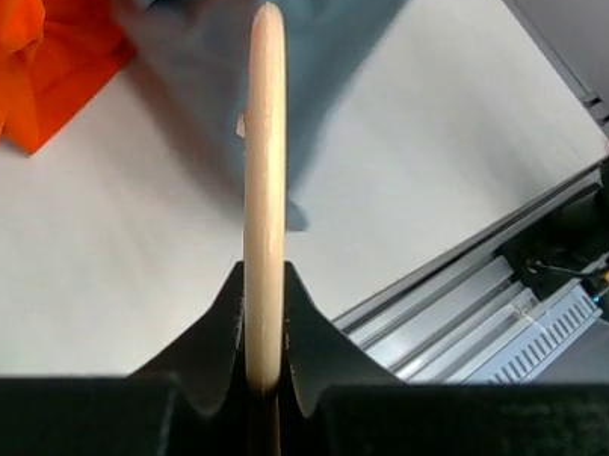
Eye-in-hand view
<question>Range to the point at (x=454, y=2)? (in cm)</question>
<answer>78.3cm</answer>
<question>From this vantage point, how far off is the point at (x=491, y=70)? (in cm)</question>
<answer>75.5cm</answer>
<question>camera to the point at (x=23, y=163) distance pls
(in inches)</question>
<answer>17.7in</answer>
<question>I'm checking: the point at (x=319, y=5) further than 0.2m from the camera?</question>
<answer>yes</answer>
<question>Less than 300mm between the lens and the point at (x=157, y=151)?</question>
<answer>no</answer>
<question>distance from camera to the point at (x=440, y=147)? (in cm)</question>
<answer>65.7cm</answer>
